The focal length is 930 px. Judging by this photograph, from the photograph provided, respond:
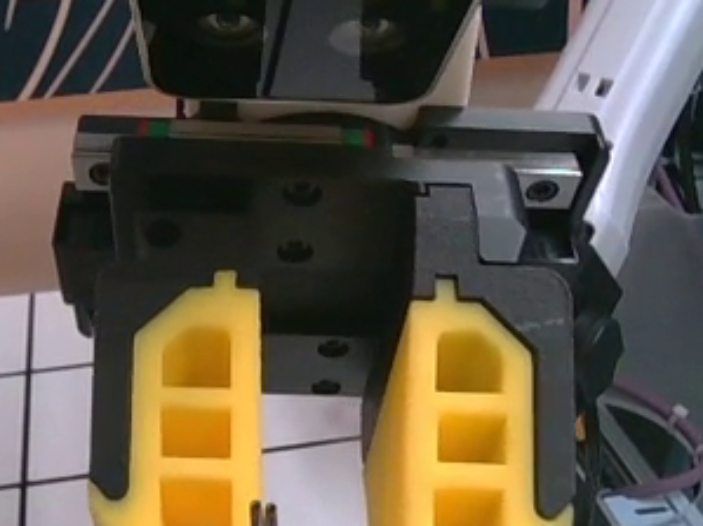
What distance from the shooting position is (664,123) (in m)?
0.404

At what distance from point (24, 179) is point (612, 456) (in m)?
0.447

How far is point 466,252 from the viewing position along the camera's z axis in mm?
155

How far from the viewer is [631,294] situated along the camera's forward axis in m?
0.652

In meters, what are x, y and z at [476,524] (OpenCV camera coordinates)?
(0.019, 0.040, 0.144)

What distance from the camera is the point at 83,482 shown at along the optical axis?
0.477 m

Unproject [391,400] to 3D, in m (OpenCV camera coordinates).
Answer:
(0.007, 0.024, 0.160)

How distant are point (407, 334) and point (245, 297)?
0.086ft

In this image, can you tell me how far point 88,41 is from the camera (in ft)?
2.099

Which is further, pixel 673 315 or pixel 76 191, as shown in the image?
pixel 673 315

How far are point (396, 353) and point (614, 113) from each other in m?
0.262

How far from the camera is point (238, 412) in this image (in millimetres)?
139

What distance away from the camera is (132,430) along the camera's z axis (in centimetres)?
13.6

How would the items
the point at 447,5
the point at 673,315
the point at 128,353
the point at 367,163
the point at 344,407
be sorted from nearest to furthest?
1. the point at 447,5
2. the point at 128,353
3. the point at 367,163
4. the point at 344,407
5. the point at 673,315

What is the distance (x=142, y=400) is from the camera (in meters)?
0.138

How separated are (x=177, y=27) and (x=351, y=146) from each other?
49 mm

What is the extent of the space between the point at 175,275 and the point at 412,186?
0.043m

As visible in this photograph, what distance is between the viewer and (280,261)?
0.561 feet

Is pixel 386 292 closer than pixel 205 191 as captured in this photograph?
No

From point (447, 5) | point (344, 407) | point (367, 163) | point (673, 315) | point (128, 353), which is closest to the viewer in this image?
point (447, 5)

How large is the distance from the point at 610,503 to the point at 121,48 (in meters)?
0.435

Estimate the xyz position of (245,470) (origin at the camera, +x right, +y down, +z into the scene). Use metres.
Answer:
(-0.016, 0.031, 0.136)
